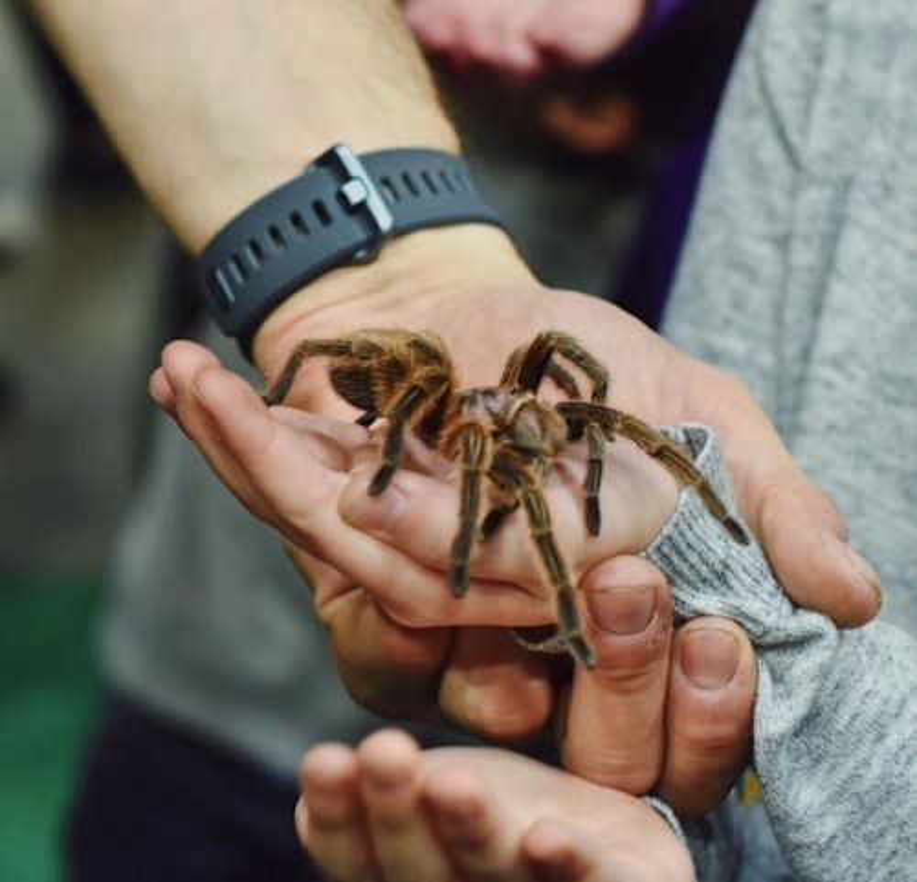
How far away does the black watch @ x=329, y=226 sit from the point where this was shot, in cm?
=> 53.8
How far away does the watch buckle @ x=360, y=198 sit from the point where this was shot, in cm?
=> 53.9
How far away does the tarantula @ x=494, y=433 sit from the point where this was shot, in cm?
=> 47.4
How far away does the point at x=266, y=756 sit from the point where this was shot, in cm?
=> 69.9
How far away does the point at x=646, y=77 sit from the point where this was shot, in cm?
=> 70.2
